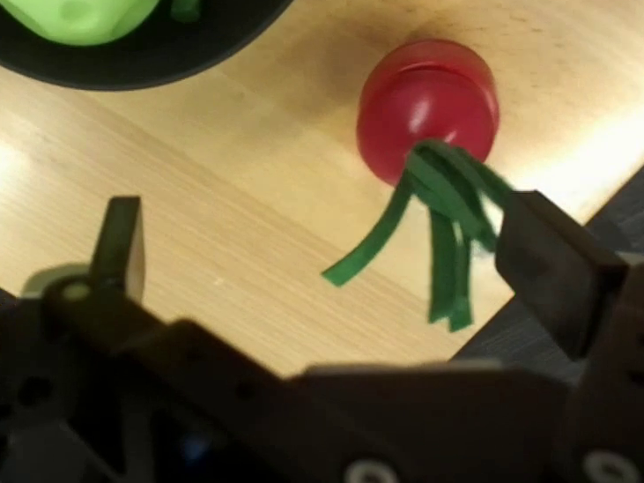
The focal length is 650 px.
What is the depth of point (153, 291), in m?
0.332
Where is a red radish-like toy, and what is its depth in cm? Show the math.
Pixel: (428, 109)
Endpoints: (356, 125), (496, 88)
Span in pixels = √((496 - 356)² + (125 - 88)²) = 145 px
Real span ≈ 5.0 cm
Distance from the camera = focal length × real span / span in pixels = 650 × 5.0 / 145 = 22.4 cm
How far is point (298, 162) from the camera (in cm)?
29.1
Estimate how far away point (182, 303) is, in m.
0.332
